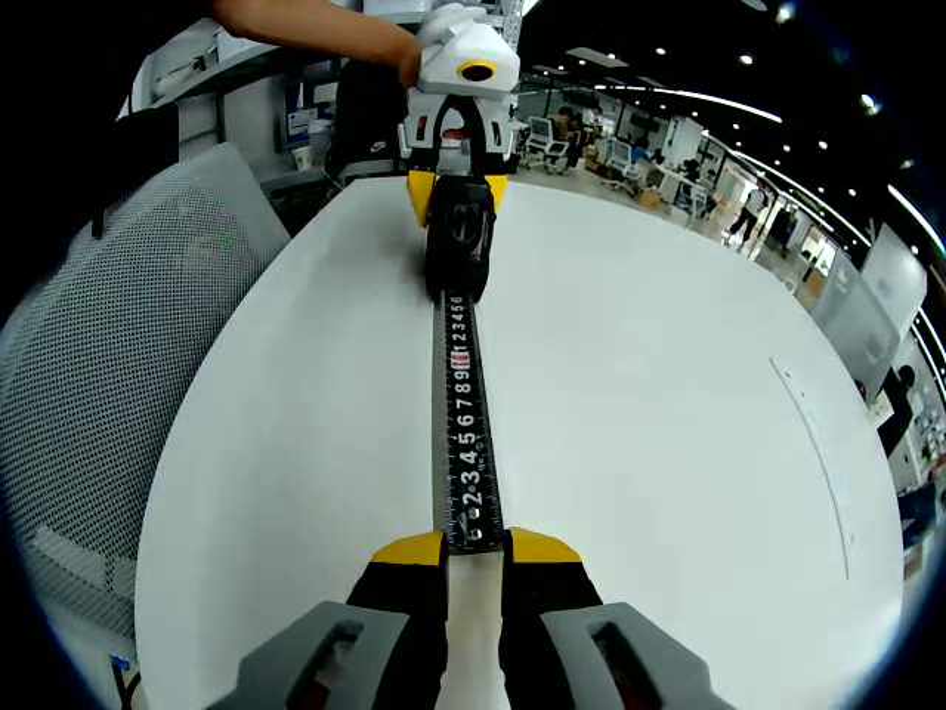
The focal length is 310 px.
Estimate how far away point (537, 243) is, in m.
0.314
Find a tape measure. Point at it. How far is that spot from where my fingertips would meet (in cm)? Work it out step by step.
Where the fingertips would meet: at (486, 519), depth ~ 12.5 cm
Tape measure: at (461, 414), depth ~ 15.5 cm
Ahead = object depth - fingertip depth = 15.5 - 12.5 = 3.0 cm
Right of the fingertips ~ -1.2 cm
Down from the fingertips ~ -4.2 cm
Total distance = sqrt(ahead**2 + right**2 + down**2) = sqrt(3.0**2 + (-1.2)**2 + (-4.2)**2) = 5.3 cm
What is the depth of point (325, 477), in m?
0.133
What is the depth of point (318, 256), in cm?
25.5
